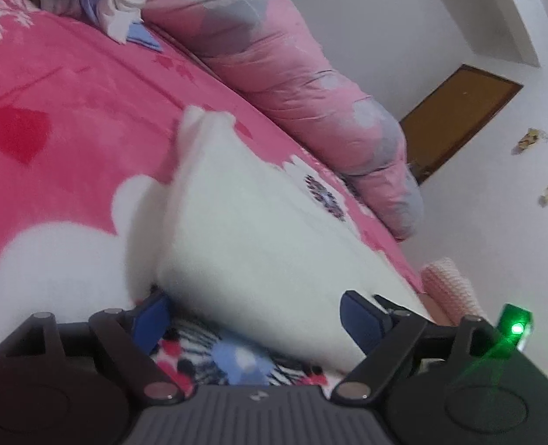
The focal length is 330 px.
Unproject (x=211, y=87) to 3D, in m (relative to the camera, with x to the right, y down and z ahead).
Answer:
(-0.115, -0.252, 0.568)

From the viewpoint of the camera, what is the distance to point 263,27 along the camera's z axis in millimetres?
598

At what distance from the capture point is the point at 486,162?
184.5 cm

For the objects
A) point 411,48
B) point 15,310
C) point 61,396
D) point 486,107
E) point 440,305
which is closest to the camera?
point 61,396

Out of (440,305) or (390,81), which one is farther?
(390,81)

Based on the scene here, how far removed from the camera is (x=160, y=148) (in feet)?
0.827

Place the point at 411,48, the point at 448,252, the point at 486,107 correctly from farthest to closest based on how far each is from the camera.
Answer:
the point at 411,48
the point at 486,107
the point at 448,252

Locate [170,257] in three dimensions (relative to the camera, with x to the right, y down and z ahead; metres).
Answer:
(-0.044, 0.015, 0.133)

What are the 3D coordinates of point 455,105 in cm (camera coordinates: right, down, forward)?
(151.1, -96.0, 227.8)

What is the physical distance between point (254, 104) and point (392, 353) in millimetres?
724

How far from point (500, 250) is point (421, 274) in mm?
1142

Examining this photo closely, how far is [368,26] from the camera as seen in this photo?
2279mm

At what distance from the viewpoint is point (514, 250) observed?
4.683 ft

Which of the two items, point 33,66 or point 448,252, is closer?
point 33,66

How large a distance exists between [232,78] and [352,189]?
57.4cm

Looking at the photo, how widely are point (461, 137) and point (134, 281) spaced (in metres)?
2.503

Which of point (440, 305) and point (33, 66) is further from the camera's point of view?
point (440, 305)

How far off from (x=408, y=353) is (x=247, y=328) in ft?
0.330

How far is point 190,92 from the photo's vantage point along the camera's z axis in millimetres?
459

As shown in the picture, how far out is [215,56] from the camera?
0.628 meters

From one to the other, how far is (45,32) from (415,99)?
3038 millimetres

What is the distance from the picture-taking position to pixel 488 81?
6.896 feet

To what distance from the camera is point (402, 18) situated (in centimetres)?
224.3
